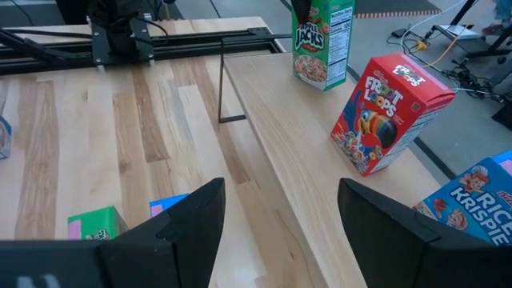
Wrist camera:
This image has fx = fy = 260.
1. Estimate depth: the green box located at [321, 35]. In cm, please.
Depth: 33.3 cm.
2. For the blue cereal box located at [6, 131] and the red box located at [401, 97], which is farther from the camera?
The farther one is the blue cereal box.
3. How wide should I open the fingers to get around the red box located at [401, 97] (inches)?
The red box located at [401, 97]: about 3.1 in.
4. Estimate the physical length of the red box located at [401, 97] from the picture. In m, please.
It comes to about 0.122 m.
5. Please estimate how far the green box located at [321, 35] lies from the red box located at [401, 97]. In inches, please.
approx 5.8 in
